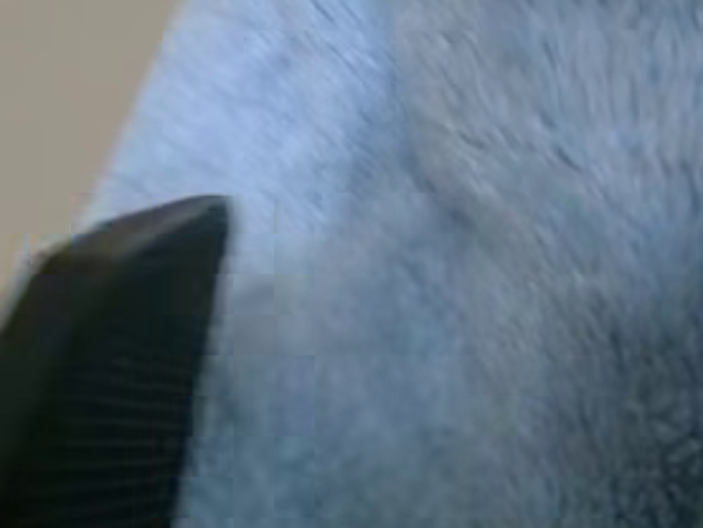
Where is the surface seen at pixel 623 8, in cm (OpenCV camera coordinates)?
(2.3, -2.2, 8.1)

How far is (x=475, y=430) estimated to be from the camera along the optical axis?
0.291 feet

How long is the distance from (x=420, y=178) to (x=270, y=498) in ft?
0.109

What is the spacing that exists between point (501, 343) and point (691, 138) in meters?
0.024

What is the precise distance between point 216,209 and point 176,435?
0.062 feet

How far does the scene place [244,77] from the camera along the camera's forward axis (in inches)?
4.70

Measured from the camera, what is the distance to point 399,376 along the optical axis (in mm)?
96

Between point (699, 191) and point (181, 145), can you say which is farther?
point (181, 145)

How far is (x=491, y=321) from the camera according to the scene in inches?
3.48

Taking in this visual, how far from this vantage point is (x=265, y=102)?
11.7cm

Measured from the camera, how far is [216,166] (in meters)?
0.120

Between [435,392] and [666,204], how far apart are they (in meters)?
0.028

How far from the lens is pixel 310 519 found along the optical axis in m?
0.096

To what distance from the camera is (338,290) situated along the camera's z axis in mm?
103

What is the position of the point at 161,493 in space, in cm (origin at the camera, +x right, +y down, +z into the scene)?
(-1.5, 1.8, 8.5)

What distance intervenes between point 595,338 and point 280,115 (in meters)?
0.051

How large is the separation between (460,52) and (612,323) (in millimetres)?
30

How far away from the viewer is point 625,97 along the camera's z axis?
0.081m

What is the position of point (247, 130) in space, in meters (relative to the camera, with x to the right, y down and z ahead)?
(-0.012, -0.016, 0.119)

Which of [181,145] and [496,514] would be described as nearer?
[496,514]
